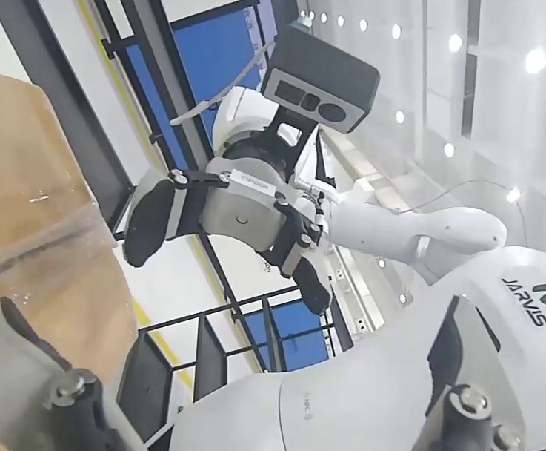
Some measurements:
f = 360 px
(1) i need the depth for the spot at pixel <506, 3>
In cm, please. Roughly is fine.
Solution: 413 centimetres.
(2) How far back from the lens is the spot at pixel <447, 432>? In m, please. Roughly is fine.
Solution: 0.07 metres.
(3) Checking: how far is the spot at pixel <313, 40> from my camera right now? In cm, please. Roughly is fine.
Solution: 23 centimetres.
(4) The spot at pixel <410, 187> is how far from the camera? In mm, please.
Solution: 5515 millimetres.
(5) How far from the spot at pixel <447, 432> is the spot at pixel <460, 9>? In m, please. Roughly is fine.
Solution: 5.51 metres.
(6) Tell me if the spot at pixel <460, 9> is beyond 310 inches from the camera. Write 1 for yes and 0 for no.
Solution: 0
